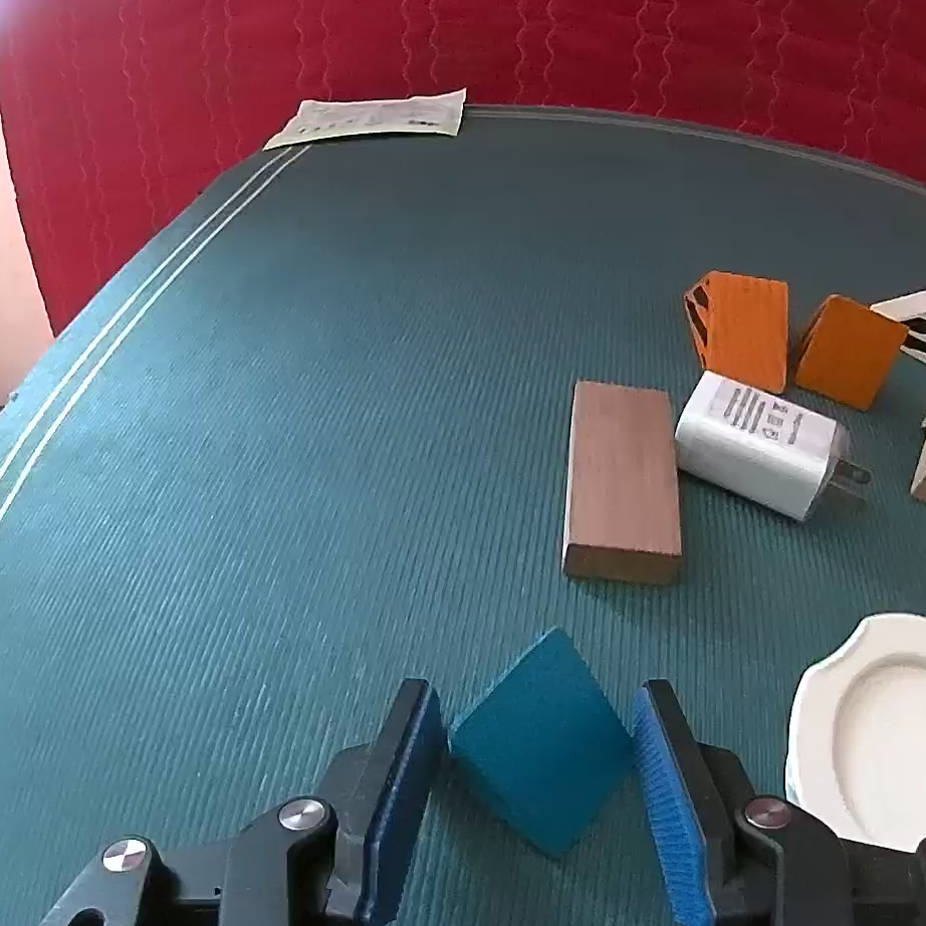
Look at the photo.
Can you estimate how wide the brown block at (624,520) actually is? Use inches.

Probably around 1.1 in.

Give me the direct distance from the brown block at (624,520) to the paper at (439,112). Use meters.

Roughly 0.403 m.

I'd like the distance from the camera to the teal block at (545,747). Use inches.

4.3 in or so.

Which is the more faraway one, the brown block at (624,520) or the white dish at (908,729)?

The brown block.

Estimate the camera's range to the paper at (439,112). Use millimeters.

I'd say 380 mm.

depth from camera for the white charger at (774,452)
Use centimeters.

15.1 cm.

